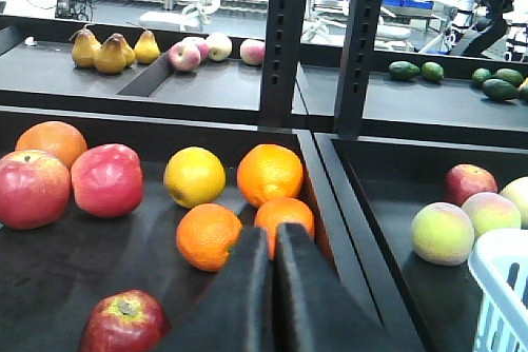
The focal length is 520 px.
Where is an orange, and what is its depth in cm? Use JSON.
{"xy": [207, 233], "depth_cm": 55.9}
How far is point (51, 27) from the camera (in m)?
1.551
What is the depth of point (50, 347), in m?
0.459
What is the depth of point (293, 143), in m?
0.856
